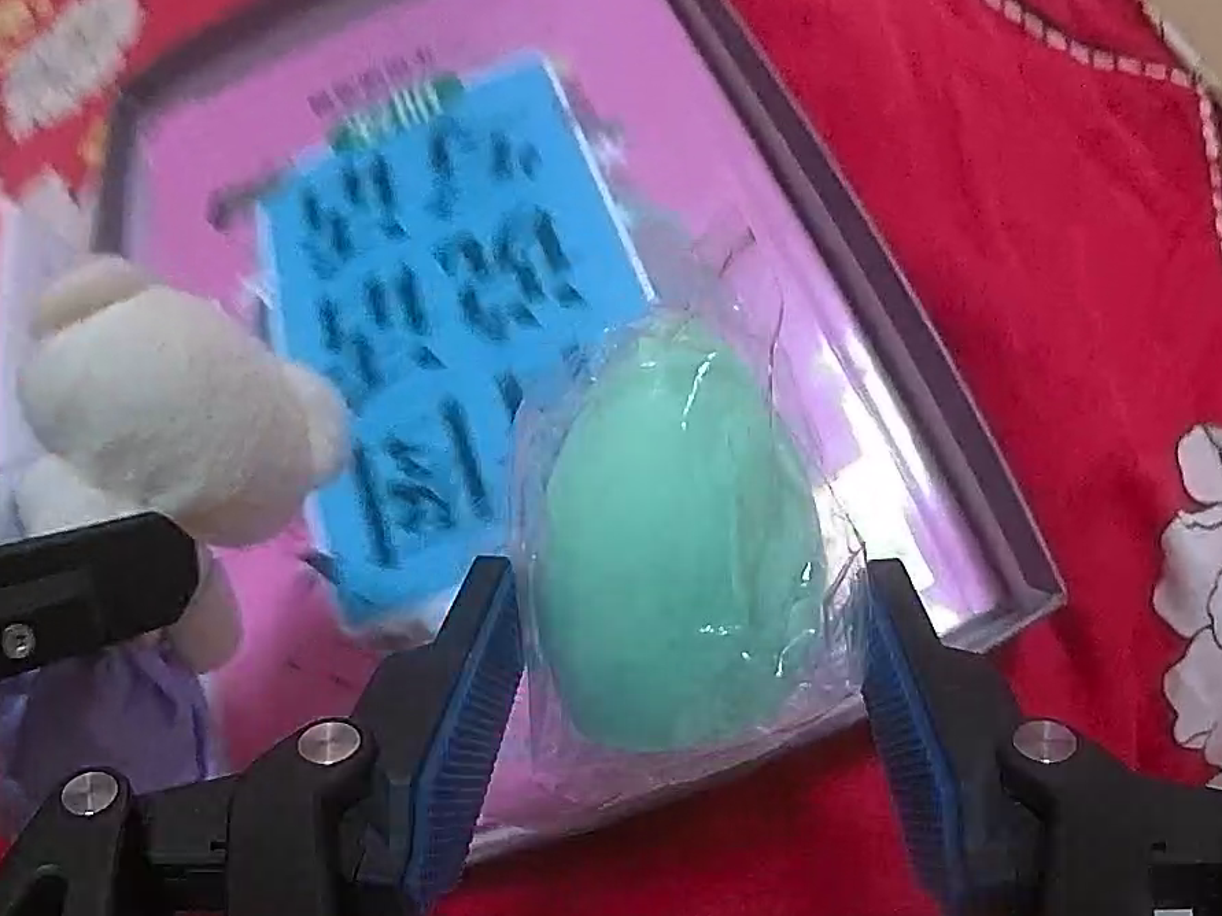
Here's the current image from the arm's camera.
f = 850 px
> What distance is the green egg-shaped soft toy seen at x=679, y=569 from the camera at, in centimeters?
9.9 centimeters
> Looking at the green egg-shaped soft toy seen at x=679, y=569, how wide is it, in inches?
1.4 inches
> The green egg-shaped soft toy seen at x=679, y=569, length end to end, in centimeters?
5.7 centimeters
